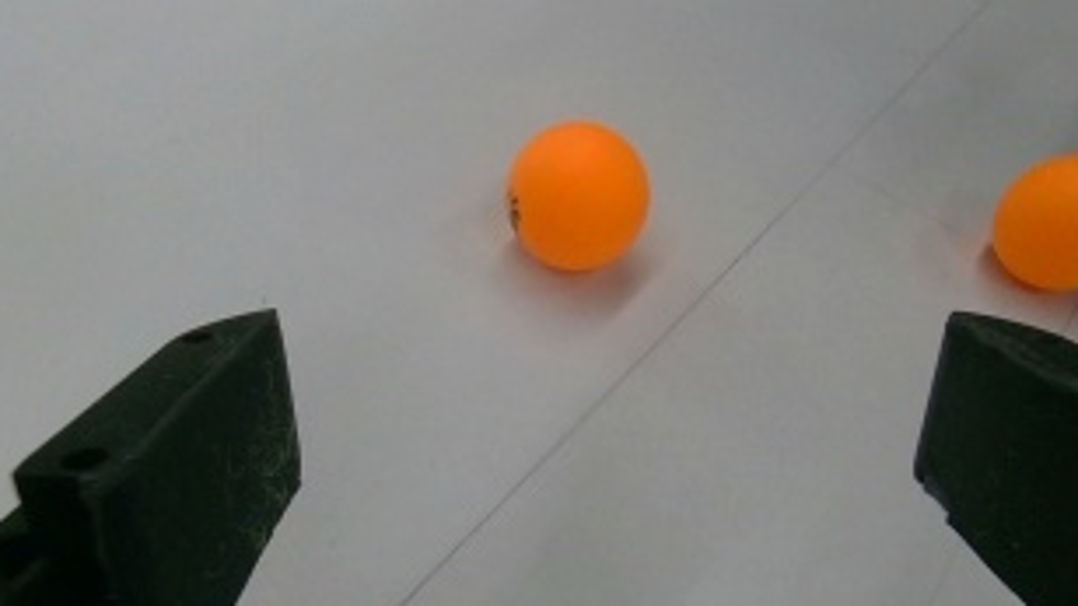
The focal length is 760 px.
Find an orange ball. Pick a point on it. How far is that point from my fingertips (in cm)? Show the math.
Where the fingertips would meet: at (592, 384), depth ≈ 10.8 cm
Orange ball: at (1072, 215), depth ≈ 21.7 cm
Ahead = object depth − fingertip depth = 21.7 − 10.8 = 10.9 cm
Right of the fingertips ≈ 14.3 cm
Down from the fingertips ≈ -5.4 cm
Total distance = √(ahead² + right² + down²) = √(10.9² + 14.3² + (-5.4)²) = 18.8 cm
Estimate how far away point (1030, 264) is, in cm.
22.9
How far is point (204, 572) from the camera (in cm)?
7.7
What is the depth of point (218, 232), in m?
0.216
